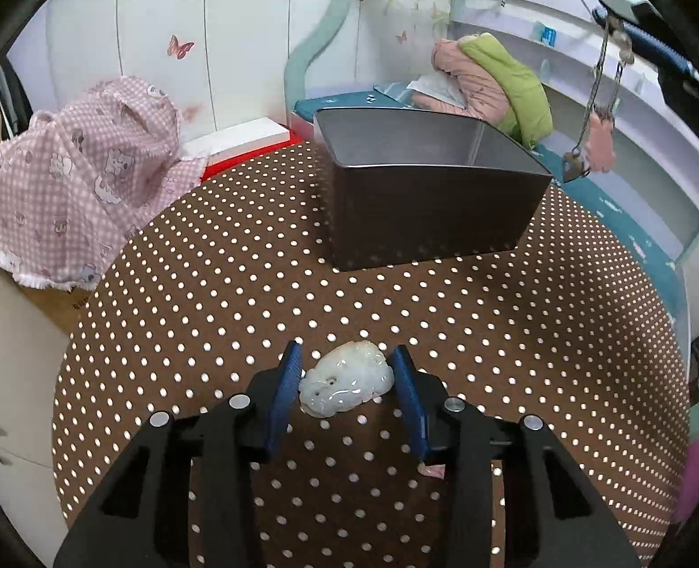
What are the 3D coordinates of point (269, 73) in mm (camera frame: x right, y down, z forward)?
(-387, -1025, 1005)

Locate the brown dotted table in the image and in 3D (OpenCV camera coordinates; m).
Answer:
[212,286], at (-0.083, 0.002, 0.151)

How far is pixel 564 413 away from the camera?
0.11 meters

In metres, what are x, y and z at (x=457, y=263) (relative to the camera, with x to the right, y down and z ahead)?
(0.071, -0.013, 0.171)

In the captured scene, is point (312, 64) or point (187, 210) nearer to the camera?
point (187, 210)

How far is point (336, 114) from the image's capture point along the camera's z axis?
6.43 inches

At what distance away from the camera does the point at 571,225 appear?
21.6 cm

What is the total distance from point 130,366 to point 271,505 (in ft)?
0.35

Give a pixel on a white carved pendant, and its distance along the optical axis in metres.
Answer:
[346,384], 0.113 metres

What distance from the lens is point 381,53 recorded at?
3.864 ft

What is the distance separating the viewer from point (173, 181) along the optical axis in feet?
2.76

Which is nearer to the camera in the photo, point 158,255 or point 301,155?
point 158,255

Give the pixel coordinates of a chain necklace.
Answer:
(596, 93)

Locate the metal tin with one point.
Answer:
[427, 218]

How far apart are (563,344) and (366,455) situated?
14.0cm

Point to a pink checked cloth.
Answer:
(78, 173)

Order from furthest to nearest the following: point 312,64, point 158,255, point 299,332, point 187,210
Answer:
point 312,64 > point 187,210 > point 158,255 > point 299,332

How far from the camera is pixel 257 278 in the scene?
0.16 m

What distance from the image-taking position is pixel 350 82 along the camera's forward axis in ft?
4.11

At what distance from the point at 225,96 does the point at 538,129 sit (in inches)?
58.95

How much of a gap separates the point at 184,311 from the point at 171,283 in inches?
1.09

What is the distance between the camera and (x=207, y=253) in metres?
0.17
